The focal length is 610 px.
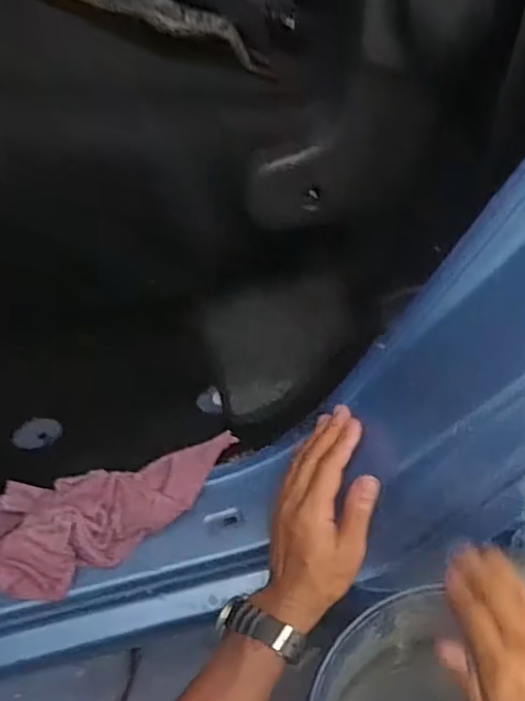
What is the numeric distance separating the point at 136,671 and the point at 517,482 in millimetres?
751

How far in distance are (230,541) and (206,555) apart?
26 millimetres

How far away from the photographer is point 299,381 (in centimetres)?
64.8

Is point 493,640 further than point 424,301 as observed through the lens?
No

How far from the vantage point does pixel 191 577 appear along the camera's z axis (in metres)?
0.563

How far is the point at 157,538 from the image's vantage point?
56.9 cm

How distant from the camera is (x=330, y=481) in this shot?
18.76 inches

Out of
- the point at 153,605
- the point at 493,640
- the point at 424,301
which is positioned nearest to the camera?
the point at 493,640

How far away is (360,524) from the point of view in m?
0.462

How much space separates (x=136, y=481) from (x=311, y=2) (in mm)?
434

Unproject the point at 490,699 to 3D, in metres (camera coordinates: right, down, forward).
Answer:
(0.146, 0.226, 0.339)

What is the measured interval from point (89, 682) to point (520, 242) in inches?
34.78

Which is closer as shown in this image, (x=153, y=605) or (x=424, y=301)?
(x=424, y=301)

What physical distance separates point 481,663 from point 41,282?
2.087ft

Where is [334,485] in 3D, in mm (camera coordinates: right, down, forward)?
(56, 108, 475)

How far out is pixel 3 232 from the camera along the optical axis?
0.753 meters

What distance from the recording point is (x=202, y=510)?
578 millimetres

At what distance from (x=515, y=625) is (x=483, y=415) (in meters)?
0.152

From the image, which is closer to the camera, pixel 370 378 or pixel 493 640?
pixel 493 640

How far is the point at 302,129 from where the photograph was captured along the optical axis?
1.746 feet

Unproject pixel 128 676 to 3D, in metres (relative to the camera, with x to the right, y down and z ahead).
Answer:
(-0.213, 0.506, 0.911)

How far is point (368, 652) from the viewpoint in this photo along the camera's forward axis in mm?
652

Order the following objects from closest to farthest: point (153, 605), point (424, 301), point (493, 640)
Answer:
point (493, 640)
point (424, 301)
point (153, 605)
